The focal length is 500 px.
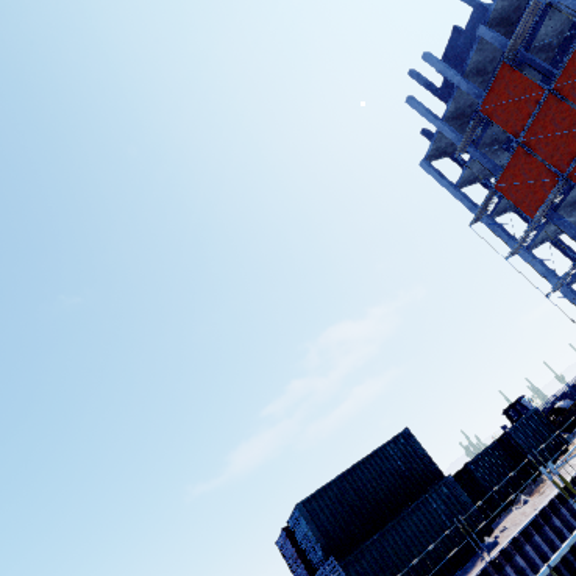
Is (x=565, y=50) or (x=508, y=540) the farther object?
(x=565, y=50)

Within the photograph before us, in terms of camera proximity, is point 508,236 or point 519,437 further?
point 508,236

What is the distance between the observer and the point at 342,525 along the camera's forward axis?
19717mm

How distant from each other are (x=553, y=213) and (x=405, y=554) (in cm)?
2676

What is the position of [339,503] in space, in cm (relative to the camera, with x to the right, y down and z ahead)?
(220, 844, 2023)

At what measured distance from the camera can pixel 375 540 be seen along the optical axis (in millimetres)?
18174

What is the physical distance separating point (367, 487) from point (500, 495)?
6.33 m

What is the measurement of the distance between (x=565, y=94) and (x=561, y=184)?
18.7 ft

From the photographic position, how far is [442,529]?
61.4ft

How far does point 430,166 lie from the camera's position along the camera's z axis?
4266cm

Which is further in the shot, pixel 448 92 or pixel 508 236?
pixel 448 92

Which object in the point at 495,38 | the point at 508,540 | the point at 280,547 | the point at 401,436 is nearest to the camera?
the point at 508,540

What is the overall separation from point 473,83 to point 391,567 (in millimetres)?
35310

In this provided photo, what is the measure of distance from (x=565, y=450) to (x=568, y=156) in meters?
18.0

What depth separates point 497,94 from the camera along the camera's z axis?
107 feet

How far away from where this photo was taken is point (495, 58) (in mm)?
37422

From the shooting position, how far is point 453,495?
1954 centimetres

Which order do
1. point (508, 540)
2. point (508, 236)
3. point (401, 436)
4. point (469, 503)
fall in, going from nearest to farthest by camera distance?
point (508, 540) → point (469, 503) → point (401, 436) → point (508, 236)

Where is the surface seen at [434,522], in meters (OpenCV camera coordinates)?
(5.63, 8.69, 18.86)

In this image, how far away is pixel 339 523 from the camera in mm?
19756

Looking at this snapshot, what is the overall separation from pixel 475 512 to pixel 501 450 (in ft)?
17.8

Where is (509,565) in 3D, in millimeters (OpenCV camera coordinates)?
(6654, 8157, 14776)

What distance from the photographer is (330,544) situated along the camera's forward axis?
63.2ft
